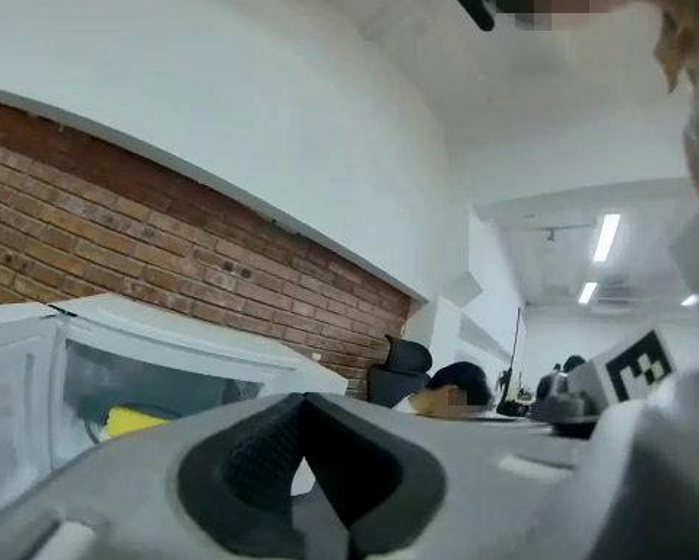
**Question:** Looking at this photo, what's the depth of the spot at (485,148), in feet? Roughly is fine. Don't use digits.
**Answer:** five feet

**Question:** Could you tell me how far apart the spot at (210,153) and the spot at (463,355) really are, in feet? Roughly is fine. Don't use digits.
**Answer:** seven feet

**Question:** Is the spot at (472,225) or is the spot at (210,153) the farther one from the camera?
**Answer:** the spot at (472,225)

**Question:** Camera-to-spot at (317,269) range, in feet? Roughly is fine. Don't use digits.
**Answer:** three feet

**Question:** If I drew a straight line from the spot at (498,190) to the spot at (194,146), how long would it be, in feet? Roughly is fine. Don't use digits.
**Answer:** six feet

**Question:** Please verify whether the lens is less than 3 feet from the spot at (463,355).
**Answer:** no

